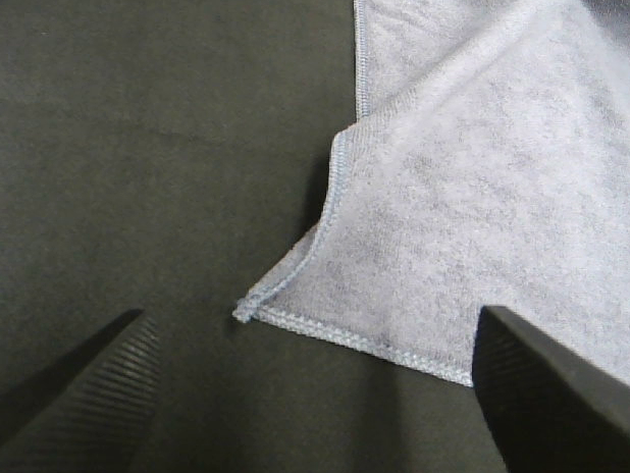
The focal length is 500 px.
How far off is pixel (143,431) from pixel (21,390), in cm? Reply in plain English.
3.6 cm

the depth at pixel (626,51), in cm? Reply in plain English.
It's roughly 37.9 cm from the lens.

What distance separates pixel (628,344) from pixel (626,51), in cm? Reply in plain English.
I get 25.5 cm.

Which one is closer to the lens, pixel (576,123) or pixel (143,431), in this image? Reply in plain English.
Pixel (143,431) sits closer.

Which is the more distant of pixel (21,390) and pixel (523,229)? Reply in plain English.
Pixel (523,229) is further away.

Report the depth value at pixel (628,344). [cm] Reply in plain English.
The camera is 23.5 cm from pixel (628,344).

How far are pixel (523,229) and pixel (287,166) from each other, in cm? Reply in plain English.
My estimate is 12.0 cm.

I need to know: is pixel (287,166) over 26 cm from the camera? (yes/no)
no

